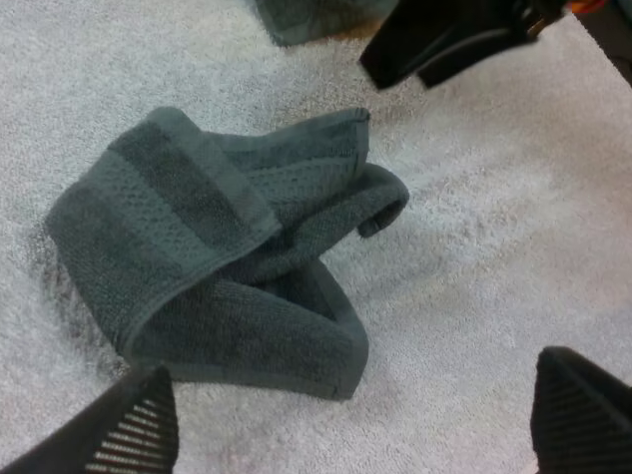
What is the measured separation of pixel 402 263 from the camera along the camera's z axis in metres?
0.434

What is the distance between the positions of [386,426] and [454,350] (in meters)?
0.078

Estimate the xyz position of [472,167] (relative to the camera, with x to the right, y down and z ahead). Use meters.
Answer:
(0.130, -0.058, 0.504)

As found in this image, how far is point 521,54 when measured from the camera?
60.0cm

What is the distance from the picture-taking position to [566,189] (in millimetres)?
535

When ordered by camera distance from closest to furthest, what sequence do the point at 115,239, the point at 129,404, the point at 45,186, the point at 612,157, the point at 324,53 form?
the point at 129,404 < the point at 115,239 < the point at 45,186 < the point at 324,53 < the point at 612,157

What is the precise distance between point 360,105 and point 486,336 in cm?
20.5

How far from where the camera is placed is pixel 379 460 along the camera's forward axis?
36.1 cm

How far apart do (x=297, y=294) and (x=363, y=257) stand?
0.223 ft

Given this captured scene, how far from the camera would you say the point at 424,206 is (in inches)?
18.34

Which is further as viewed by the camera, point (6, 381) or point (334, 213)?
point (334, 213)

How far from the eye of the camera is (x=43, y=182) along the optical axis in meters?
0.364

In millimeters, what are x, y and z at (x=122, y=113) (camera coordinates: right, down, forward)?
(-126, -81, 404)

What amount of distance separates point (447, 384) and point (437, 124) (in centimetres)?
22.3

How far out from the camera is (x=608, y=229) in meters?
0.533

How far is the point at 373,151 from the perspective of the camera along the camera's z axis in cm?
47.2

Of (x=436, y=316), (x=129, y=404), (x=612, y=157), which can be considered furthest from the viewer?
(x=612, y=157)

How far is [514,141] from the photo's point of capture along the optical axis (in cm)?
53.8

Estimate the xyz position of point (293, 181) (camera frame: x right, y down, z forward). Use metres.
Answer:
(-0.014, -0.034, 0.366)

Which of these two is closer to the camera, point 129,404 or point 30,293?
point 129,404

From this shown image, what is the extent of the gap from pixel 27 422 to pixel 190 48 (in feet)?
0.904

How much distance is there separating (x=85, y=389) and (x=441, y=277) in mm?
248

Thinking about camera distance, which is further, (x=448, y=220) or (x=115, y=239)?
(x=448, y=220)
